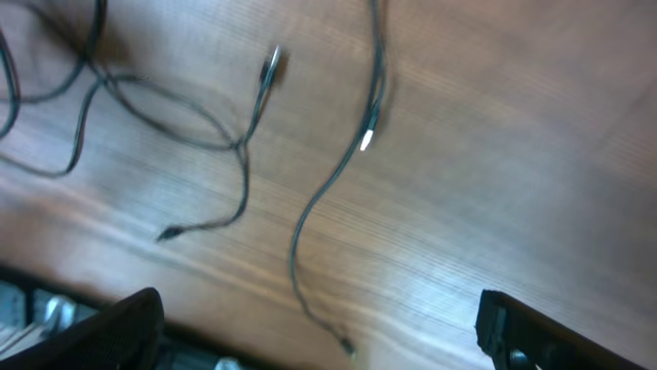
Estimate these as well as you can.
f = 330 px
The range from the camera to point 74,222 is 13.9in.
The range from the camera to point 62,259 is 14.7in.
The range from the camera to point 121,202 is 13.2in.
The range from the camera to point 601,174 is 10.8in.
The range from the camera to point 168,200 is 12.9in.
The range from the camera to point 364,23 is 9.9in.
